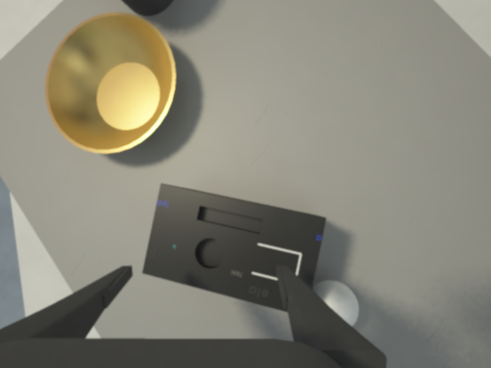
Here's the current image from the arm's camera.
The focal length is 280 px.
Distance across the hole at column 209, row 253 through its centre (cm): 2.2 centimetres
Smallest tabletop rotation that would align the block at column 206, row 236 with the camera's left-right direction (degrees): 12°
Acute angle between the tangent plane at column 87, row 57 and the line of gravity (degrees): 41°
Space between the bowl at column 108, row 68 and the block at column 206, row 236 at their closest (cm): 5.0 centimetres
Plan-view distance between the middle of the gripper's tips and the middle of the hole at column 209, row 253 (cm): 0.9 centimetres
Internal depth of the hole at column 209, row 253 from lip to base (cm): 0.8 centimetres
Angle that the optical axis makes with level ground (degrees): 80°
